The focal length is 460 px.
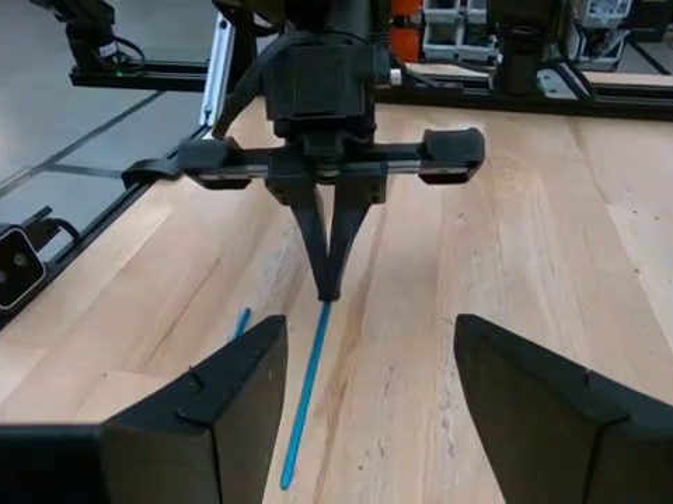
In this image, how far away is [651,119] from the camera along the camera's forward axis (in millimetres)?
552

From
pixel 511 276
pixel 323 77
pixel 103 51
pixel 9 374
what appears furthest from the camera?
pixel 103 51

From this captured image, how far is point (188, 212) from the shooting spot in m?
0.41

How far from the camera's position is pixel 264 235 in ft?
1.23

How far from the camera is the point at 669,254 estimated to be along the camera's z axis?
1.148 ft

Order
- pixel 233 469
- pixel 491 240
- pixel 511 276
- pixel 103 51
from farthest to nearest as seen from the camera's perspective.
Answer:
pixel 103 51 > pixel 491 240 > pixel 511 276 > pixel 233 469

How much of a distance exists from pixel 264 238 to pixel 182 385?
0.31m

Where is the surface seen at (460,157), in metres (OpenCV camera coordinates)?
(0.069, -0.053, 0.253)

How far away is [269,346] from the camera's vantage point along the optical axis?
0.09 metres

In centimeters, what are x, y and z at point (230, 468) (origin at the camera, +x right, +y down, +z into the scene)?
(-1.5, 3.1, 6.4)

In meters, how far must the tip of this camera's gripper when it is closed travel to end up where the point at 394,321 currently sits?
0.19

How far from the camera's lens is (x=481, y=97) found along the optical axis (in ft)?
1.90

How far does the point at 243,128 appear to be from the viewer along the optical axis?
1.818 feet

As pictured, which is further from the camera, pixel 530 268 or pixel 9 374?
pixel 530 268

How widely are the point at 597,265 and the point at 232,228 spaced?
290 millimetres

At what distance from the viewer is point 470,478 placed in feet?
0.71

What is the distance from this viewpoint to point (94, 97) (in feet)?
10.39

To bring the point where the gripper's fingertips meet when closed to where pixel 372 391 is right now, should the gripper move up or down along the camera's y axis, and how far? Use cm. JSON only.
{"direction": "down", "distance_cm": 6.0}

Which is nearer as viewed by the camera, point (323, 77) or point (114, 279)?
point (323, 77)

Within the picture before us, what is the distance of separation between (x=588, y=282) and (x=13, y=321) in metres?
0.40

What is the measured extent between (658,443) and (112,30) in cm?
79.4

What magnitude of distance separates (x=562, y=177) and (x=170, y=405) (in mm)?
465

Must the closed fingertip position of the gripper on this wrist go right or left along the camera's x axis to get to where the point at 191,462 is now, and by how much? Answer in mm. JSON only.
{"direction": "left", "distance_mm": 25}

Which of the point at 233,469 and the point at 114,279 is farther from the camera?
the point at 114,279

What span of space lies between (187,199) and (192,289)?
0.13 metres

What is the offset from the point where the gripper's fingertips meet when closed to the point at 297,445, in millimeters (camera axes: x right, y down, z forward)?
(-28, 80, 121)

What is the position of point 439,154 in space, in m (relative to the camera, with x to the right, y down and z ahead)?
(0.058, -0.055, 0.255)
